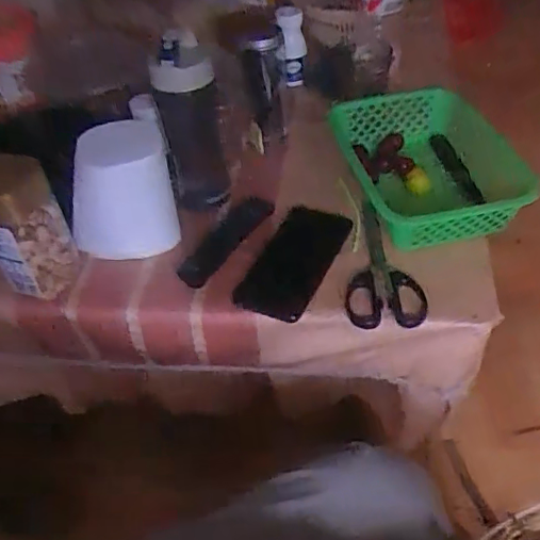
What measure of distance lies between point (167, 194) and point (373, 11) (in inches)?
17.63

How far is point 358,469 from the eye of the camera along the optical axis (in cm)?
42.6

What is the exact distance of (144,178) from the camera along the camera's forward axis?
0.616m

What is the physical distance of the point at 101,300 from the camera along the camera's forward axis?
2.125 feet

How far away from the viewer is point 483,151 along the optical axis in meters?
0.749

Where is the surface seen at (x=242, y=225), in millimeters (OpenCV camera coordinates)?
(-32, -52, 704)

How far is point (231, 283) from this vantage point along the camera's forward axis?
2.123 ft

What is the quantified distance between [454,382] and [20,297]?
47.4cm

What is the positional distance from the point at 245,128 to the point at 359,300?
29.1 cm

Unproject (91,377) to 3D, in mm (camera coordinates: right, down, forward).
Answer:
(-213, 128, 730)

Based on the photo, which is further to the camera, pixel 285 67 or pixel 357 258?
pixel 285 67

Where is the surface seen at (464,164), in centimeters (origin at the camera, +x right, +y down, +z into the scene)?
(25.0, -13.5, 76.5)

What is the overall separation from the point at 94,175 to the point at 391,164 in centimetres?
36.2

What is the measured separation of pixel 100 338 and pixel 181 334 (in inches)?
3.80

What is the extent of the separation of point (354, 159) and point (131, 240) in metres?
0.264

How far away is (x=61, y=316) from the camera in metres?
0.646

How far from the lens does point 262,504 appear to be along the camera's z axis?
42.6cm

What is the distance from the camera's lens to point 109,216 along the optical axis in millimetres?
647

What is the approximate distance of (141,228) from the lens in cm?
65.7

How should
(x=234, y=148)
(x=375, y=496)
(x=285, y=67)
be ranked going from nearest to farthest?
(x=375, y=496), (x=234, y=148), (x=285, y=67)

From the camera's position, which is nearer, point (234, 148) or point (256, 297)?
point (256, 297)

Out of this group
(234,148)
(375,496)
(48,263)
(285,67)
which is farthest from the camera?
(285,67)
